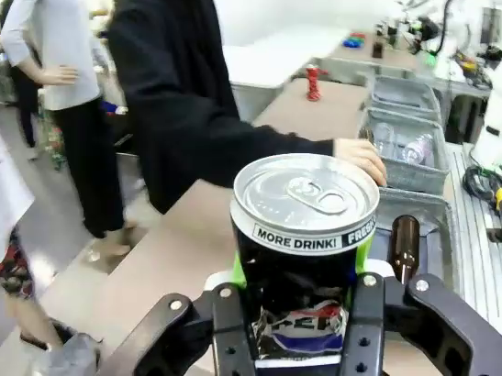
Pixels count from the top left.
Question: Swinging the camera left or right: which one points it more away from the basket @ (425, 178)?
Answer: left

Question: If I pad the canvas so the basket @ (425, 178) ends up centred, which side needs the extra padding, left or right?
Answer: right

